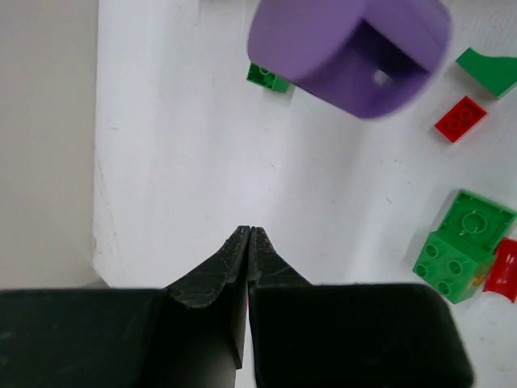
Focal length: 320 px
- Splitting the photo into two halves along a vertical line through the gripper, is the small red lego at pixel x=465, y=115 found in the left or right part?
= right
- Before grasping, the arm should get the green brick at pixel x=451, y=264 into the image centre. Should the camera yaw left or right?
= right
- Splitting the photo down the middle, which half would be safe to throw away if the small red lego at pixel x=465, y=115 is needed, right or left?
= left
